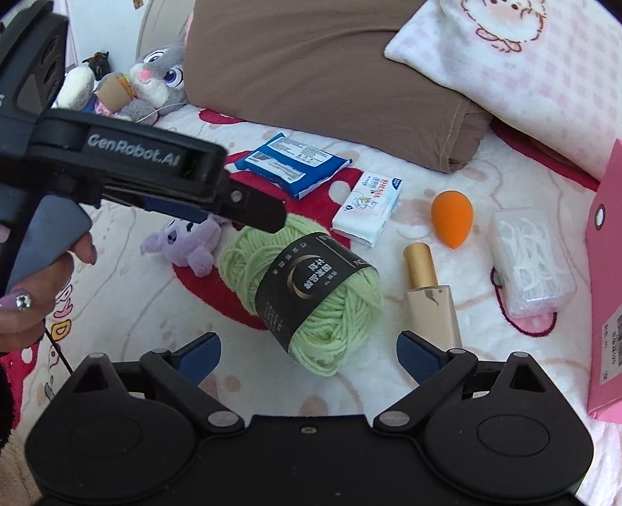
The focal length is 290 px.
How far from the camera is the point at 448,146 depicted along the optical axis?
0.27 metres

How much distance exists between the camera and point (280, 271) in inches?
7.01

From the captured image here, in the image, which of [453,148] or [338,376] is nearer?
[338,376]

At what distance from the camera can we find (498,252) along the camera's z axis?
20.4 cm

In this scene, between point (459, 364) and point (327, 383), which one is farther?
point (327, 383)

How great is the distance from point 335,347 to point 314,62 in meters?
0.37

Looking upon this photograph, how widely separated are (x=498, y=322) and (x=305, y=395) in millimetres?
154

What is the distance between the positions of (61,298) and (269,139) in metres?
0.38

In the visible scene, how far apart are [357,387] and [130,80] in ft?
2.51

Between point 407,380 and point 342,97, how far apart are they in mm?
326

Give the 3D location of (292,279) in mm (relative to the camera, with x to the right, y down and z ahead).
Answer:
(-9, 6, 173)

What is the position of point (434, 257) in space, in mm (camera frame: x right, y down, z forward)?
(109, -11, 233)

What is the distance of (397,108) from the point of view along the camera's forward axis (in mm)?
288

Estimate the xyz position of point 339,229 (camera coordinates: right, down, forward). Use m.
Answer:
(0.028, -0.036, 0.256)

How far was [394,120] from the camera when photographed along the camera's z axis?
0.29 meters

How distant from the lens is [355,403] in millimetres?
177

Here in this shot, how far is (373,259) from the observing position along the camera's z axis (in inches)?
9.73

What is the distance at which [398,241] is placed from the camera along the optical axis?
0.828 ft

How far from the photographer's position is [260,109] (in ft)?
1.37

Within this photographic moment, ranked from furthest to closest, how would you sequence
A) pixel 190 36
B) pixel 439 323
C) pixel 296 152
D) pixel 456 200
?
pixel 190 36 → pixel 296 152 → pixel 456 200 → pixel 439 323

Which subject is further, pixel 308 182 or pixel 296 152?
pixel 296 152

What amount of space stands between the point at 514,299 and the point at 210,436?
0.694 feet

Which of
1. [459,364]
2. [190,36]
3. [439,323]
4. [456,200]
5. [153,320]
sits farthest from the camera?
[190,36]
